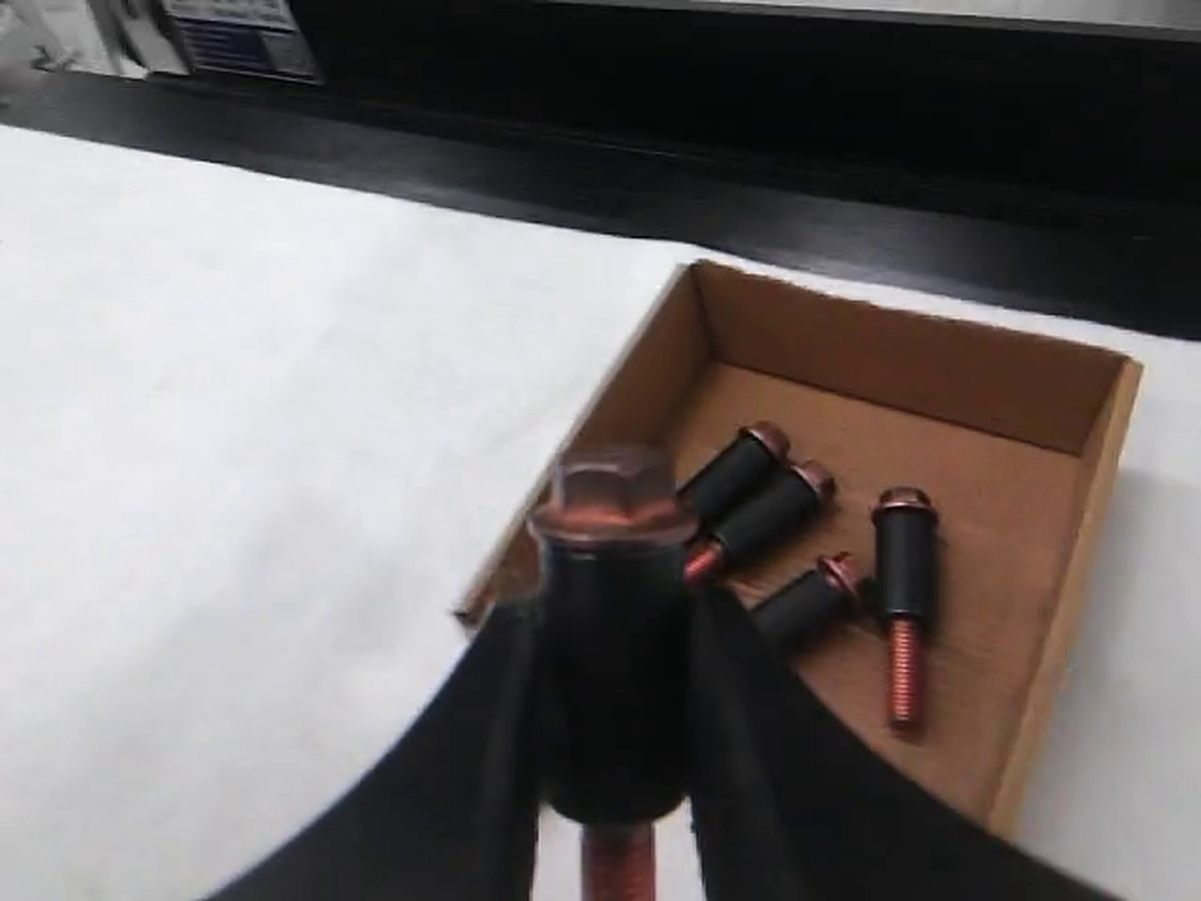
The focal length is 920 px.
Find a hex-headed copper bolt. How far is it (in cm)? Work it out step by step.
Location: (907, 517)
Edge pixels: (905, 487), (905, 734)
Apparent size = 734 - 487 = 247 px
Real size ≈ 7.2 cm
Depth = focal length · real size / apparent size = 920 · 7.2 / 247 = 26.8 cm
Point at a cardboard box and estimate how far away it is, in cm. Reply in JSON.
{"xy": [1003, 421], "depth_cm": 29.7}
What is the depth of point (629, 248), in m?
0.377
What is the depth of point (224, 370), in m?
0.369
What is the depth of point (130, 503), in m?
0.331
